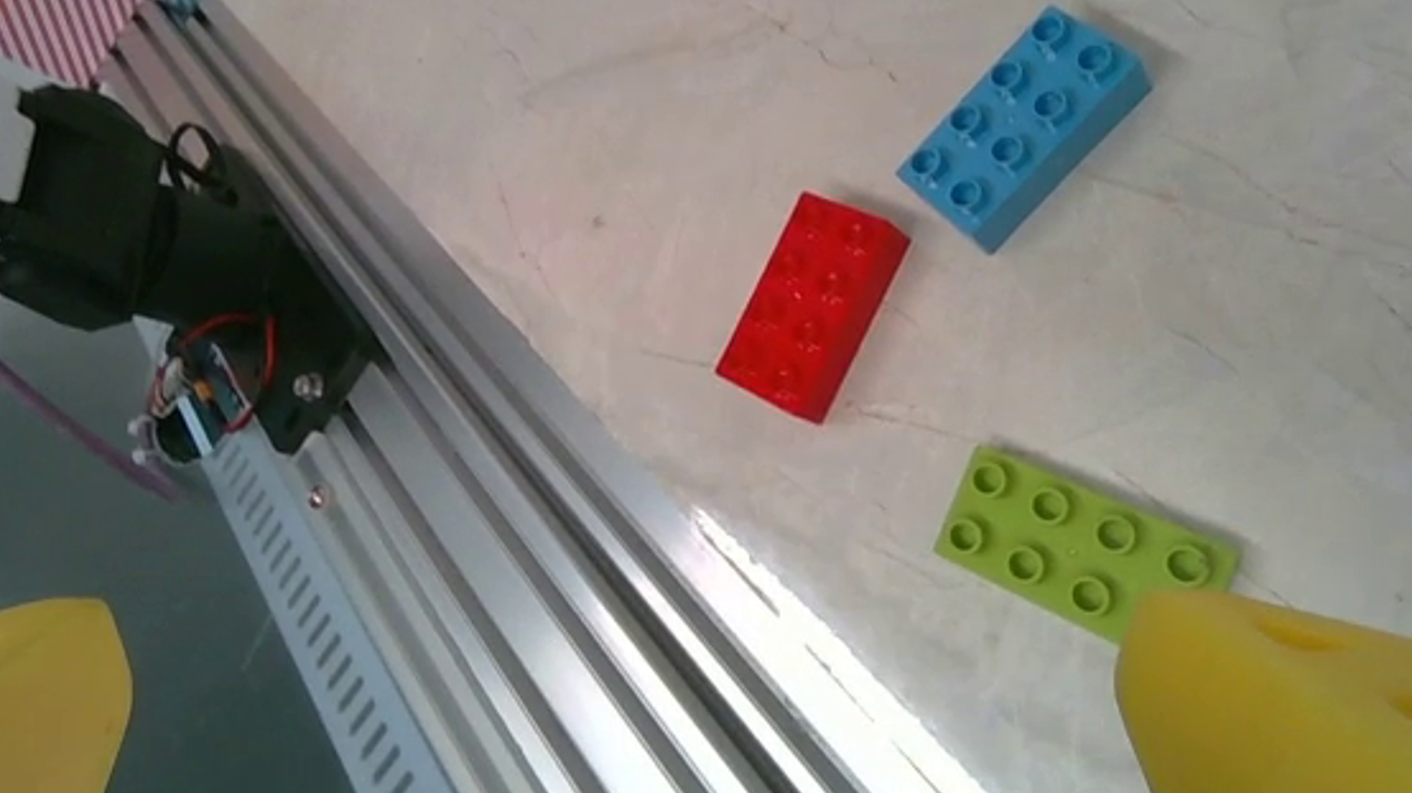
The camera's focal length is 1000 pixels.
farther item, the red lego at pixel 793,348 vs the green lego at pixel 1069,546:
the red lego
